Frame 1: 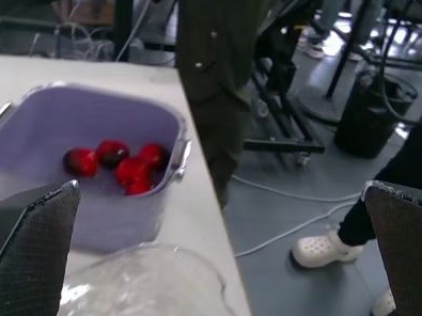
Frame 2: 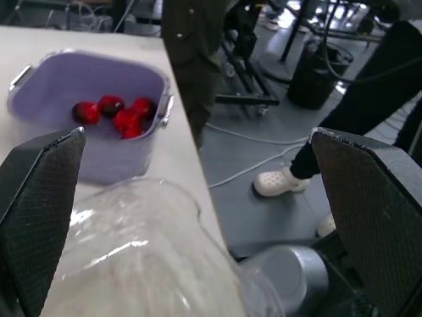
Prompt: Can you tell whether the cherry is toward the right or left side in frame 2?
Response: left

